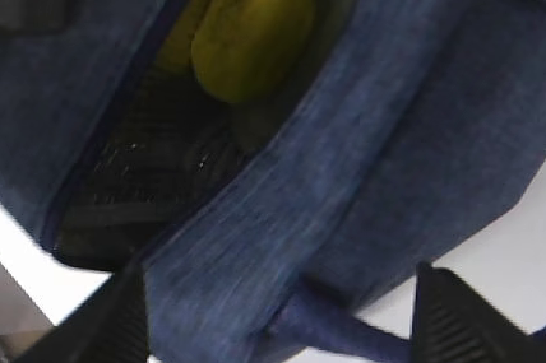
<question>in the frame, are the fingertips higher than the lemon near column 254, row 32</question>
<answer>no</answer>
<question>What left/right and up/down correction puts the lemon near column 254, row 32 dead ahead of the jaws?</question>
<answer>left 0.2 inches; up 0.7 inches</answer>
